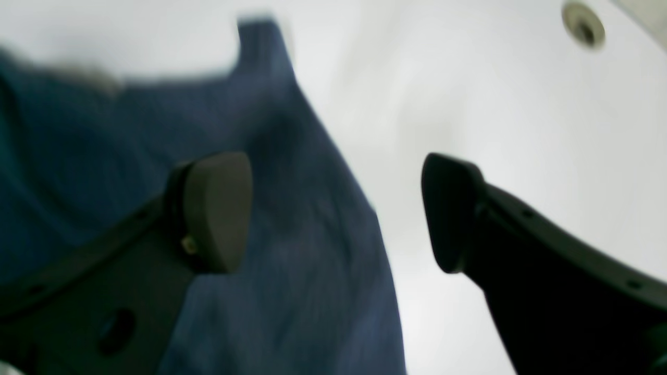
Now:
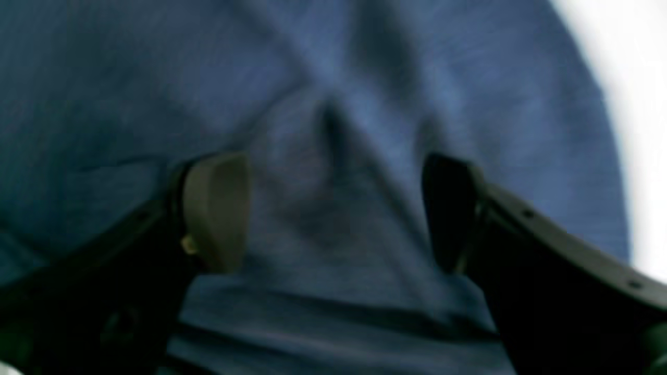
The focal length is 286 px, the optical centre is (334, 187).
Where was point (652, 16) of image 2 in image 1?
[409, 153]
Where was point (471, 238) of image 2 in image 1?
on the gripper
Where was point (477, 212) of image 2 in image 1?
on the gripper
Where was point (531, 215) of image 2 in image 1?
on the gripper
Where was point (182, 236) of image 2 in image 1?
on the gripper
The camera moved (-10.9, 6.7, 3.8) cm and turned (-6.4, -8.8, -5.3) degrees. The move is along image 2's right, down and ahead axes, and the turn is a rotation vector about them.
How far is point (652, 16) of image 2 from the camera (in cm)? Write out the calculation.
Match in image 1: (409, 153)
Lens distortion: too large to triangulate
Estimated depth ≈ 18.4 cm
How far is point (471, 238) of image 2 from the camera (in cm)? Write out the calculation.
Match in image 1: it moves with the camera, so can't triangulate
Estimated depth ≈ 7.4 cm
